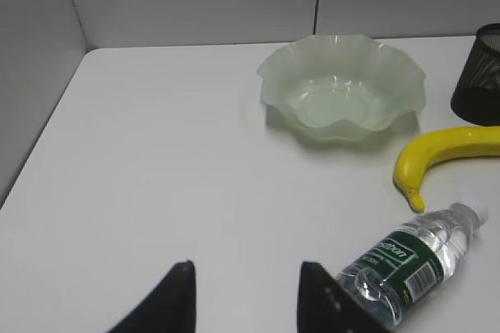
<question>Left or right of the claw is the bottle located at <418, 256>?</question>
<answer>right</answer>
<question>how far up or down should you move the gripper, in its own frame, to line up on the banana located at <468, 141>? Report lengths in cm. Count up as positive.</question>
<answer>-4.9</answer>
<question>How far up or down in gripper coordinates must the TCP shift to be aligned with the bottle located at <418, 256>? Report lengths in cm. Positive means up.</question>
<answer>-10.3</answer>
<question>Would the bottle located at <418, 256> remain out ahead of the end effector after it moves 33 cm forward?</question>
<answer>nope</answer>
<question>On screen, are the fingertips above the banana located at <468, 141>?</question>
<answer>nope</answer>
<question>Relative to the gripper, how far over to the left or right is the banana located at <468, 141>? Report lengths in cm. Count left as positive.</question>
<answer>-26.0</answer>
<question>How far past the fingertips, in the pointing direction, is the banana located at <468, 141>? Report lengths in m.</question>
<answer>0.356</answer>
